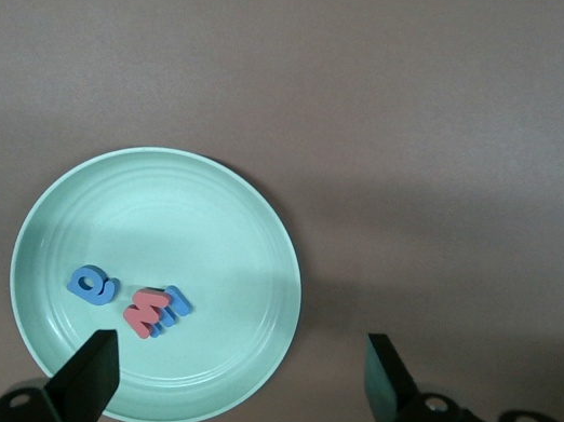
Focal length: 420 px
Looking at this image, would you say the green plate at pixel (x=245, y=245) sits more than 0.099 m from the gripper's fingertips in a direct line? Answer: yes
To be horizontally centred in the wrist-camera photo, does the blue letter at pixel (x=175, y=304) need to move right or left? Answer: right
